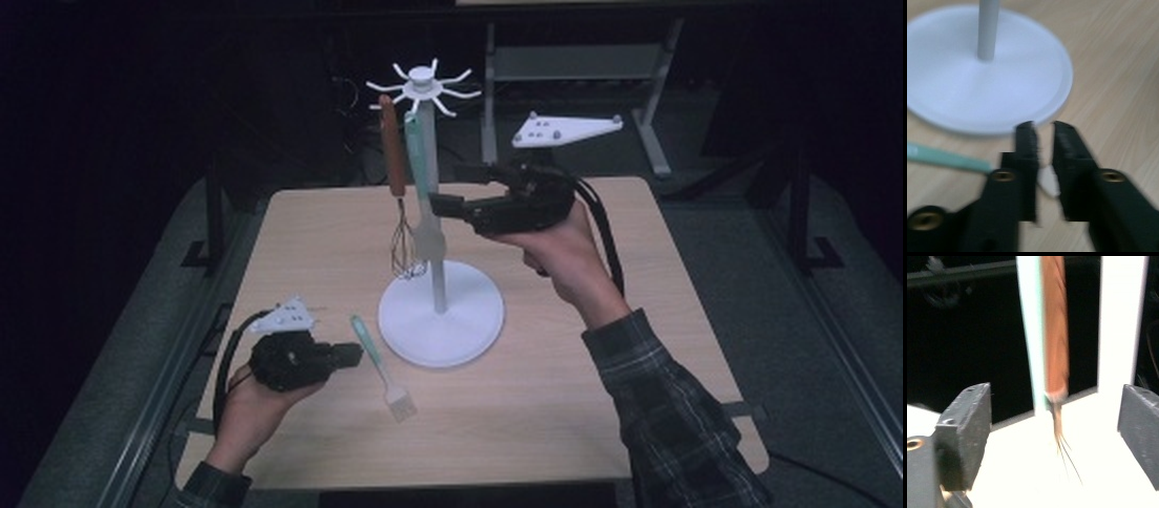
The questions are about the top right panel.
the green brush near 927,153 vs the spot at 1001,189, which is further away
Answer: The green brush near 927,153
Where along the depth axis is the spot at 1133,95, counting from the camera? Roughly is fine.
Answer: Approx. 29 centimetres
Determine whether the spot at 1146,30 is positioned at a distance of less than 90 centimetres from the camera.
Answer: Yes
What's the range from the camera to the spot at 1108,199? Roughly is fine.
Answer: Approx. 6 centimetres
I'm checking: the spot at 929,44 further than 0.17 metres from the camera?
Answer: Yes
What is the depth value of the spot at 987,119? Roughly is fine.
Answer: Approx. 22 centimetres
